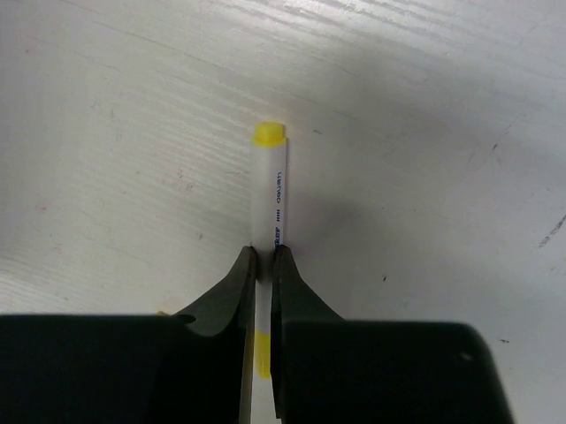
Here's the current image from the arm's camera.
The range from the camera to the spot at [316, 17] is 11.2 centimetres.
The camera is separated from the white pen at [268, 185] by 13.4 centimetres.
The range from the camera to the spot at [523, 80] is 11.1 centimetres.
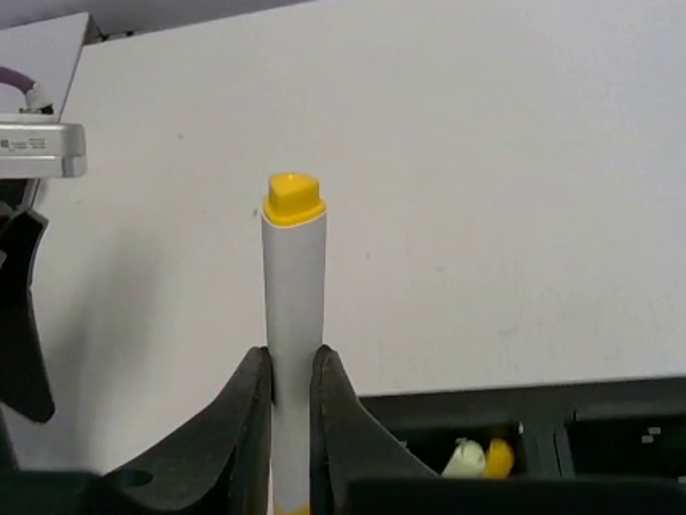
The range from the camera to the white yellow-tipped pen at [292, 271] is 13.3 centimetres.
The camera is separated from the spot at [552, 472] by 22.9 centimetres.
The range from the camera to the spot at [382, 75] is 55.3 centimetres.
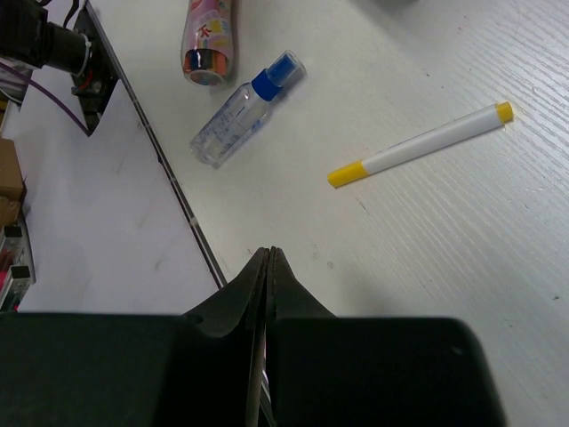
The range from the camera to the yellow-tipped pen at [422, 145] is 22.7 centimetres.
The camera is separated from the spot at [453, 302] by 21.4 centimetres.
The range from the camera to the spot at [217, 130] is 31.9 centimetres.
